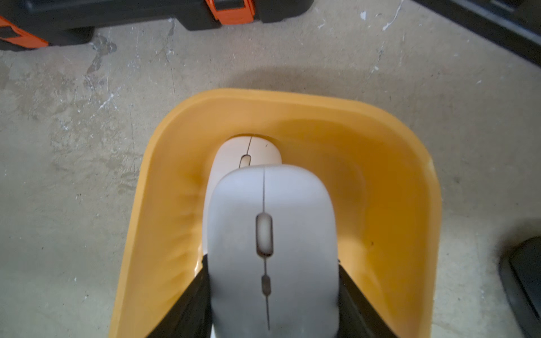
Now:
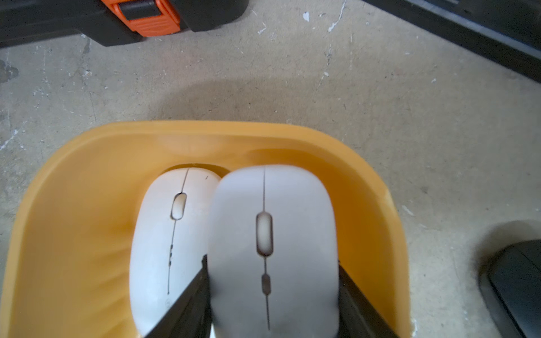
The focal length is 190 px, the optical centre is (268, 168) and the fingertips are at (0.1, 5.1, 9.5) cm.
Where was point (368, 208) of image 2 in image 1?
[412, 174]
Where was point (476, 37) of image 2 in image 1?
[528, 44]
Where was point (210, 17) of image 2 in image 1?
[280, 11]
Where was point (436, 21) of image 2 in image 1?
[489, 27]
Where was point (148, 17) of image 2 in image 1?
[232, 9]
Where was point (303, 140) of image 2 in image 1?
[356, 112]
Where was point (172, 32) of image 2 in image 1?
[246, 22]
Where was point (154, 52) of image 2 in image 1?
[226, 38]
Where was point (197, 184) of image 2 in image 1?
[259, 149]
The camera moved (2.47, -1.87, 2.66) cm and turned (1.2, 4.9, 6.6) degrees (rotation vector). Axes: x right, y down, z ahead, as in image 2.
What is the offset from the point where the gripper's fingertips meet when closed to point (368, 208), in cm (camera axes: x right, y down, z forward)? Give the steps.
Match in image 1: (412, 174)
Lens distortion: small
Corrected for the turn = (412, 174) rotated by (-1.2, -4.9, -6.6) degrees = (388, 163)
Disparity in y = 163 − 208 = -45 px
Pixels from centre = 163 − 168 = -5 px
Depth = (focal length × move down − pixels from centre × move ahead) / disparity = (190 × (-1.87) − (-5) × 2.66) / (-45) = (-355.3 − (-13.3)) / (-45) = -342 / (-45) = 7.6 cm
Right of the camera = (x − centre x) × depth / focal length = (368 − 268) × 7.6 / 190 = 4.0 cm
Down from the camera = (y − centre y) × depth / focal length = (208 − 168) × 7.6 / 190 = 1.6 cm
Offset = (right, down, depth) − fingertips = (4.0, 1.6, 7.6) − (0.1, 5.1, 9.5) = (3.9, -3.5, -1.9) cm
Between the fingers? no
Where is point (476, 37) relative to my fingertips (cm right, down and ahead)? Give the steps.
Match in image 1: (528, 44)
Lens distortion: small
Corrected for the turn = (528, 44) rotated by (-1.2, -4.9, -6.6) degrees = (470, 37)
Disparity in x = 470 − 476 = -6 px, too small to triangulate
Depth by eye ≈ 13.1 cm
Right of the camera ≈ 14.4 cm
Down from the camera ≈ -8.5 cm
Offset = (right, down, depth) − fingertips = (14.4, -8.5, 13.1) − (0.1, 5.1, 9.5) = (14.3, -13.6, 3.6) cm
Between the fingers? no
